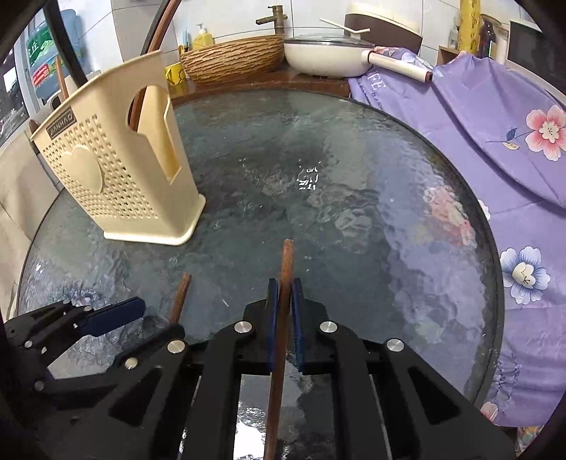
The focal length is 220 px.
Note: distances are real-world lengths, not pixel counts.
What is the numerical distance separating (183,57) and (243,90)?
30.8 cm

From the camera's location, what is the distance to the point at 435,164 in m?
0.237

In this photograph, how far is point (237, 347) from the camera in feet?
0.228

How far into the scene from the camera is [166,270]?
16.8 cm

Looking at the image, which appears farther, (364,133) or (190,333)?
(364,133)

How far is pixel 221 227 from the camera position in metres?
0.194

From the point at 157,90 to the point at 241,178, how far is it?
0.456 ft

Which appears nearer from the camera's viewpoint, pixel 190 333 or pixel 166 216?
pixel 190 333

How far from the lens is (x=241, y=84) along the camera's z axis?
52.7 cm

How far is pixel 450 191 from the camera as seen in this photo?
20.3cm

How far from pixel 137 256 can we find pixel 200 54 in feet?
2.087

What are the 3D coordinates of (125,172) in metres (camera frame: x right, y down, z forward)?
(-0.109, -0.038, 0.117)

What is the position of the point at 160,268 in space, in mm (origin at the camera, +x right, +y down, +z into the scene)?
(-110, 36, 170)

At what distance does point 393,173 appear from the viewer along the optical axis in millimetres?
227

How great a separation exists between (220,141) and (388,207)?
0.250 m

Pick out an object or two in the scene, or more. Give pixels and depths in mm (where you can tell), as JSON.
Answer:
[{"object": "purple floral cloth", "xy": [495, 117]}, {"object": "woven bowl", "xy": [233, 58], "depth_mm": 493}]

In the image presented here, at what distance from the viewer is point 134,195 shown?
0.448 ft

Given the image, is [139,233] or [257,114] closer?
[139,233]
